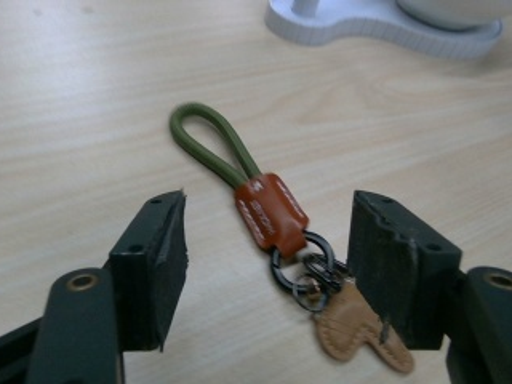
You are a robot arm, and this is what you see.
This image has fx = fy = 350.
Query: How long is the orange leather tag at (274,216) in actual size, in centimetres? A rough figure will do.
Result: around 4 cm
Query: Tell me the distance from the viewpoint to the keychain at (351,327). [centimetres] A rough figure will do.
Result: around 14 cm
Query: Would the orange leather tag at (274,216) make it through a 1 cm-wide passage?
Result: nope
